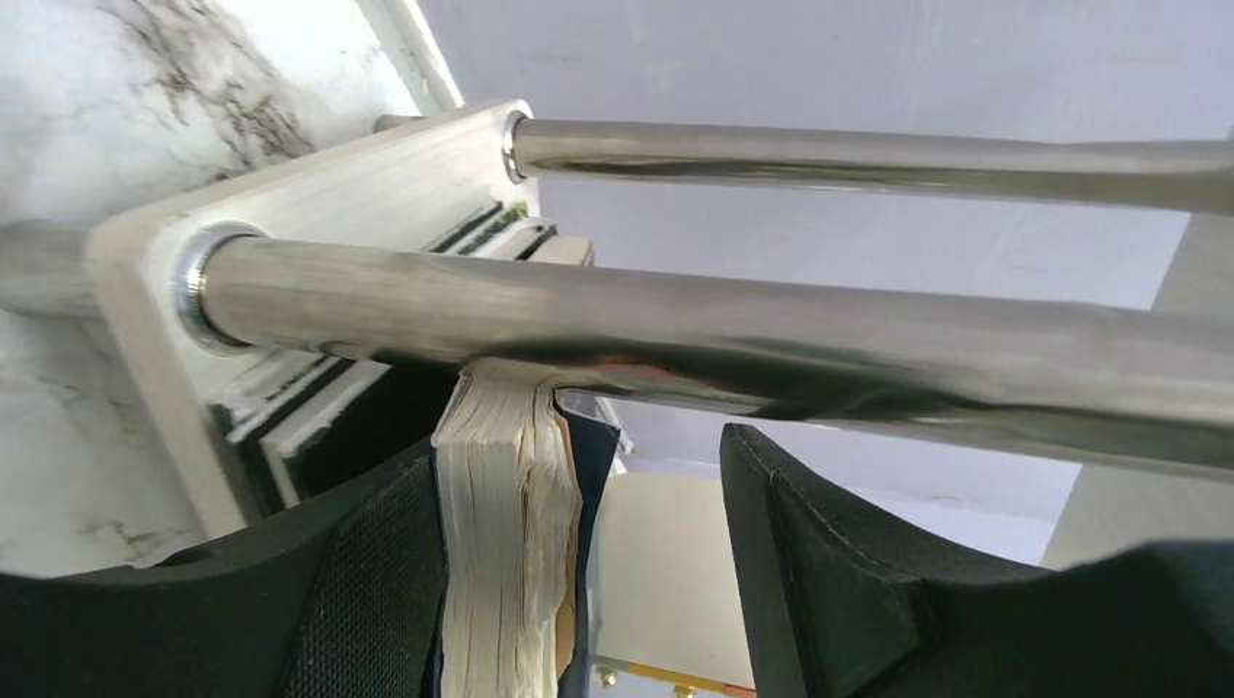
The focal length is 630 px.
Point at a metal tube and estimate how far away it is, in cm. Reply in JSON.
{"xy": [1068, 381], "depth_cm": 9.6}
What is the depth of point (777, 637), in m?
0.10
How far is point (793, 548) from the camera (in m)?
0.09
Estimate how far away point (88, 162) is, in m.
0.17
